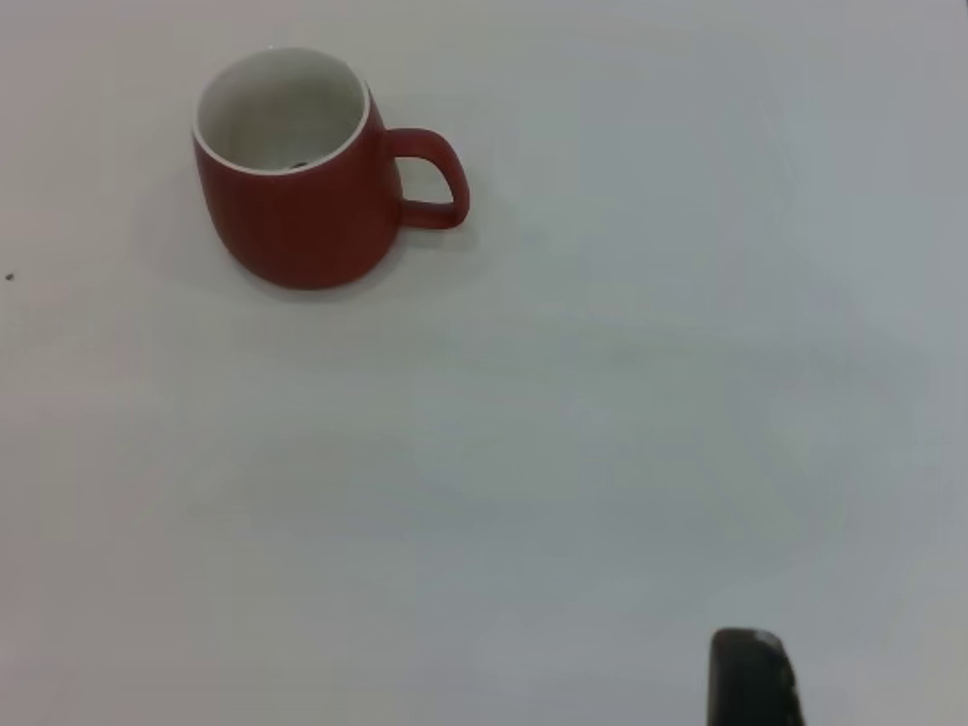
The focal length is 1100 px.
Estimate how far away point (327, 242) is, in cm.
49.7
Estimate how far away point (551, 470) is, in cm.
48.8
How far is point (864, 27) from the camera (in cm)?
63.4
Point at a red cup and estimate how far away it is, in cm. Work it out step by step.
Position in the image: (335, 215)
Endpoints: (261, 53), (375, 264)
Size in pixels = sqrt((375 - 261)**2 + (264 - 53)**2) = 240 px
Real size ~ 10.5 cm
Distance = focal length * real size / size in pixels = 1100 * 10.5 / 240 = 48.1 cm
